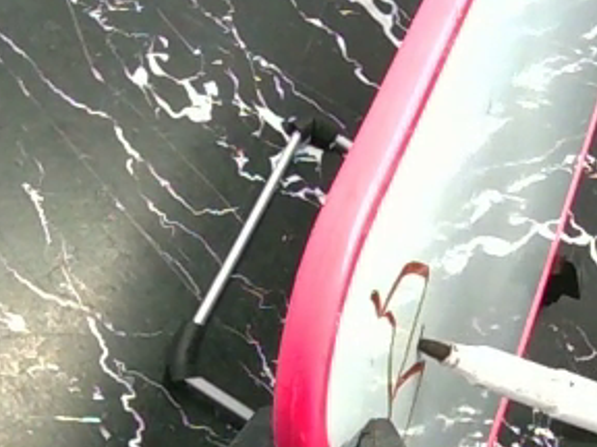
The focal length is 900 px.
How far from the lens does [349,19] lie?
487 mm

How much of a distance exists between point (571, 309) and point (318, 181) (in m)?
0.156

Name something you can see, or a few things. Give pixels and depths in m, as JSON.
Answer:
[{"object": "marker", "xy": [552, 396], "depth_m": 0.175}]

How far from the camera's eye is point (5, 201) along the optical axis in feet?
1.214

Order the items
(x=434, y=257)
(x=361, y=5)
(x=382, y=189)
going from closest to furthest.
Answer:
(x=382, y=189) < (x=434, y=257) < (x=361, y=5)

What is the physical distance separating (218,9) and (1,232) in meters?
0.161

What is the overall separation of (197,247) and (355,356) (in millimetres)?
285

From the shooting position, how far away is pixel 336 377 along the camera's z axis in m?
0.113

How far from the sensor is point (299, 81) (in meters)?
0.457

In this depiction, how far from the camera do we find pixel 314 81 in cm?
46.2

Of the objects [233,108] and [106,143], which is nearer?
[106,143]

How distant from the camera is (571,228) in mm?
497

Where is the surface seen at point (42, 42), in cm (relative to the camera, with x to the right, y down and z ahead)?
(-11.1, -7.8, 40.5)

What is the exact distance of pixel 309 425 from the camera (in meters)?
0.110

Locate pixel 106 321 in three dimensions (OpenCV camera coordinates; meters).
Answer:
(-0.078, 0.041, 0.368)

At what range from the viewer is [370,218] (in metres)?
0.109

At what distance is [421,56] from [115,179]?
0.290 m
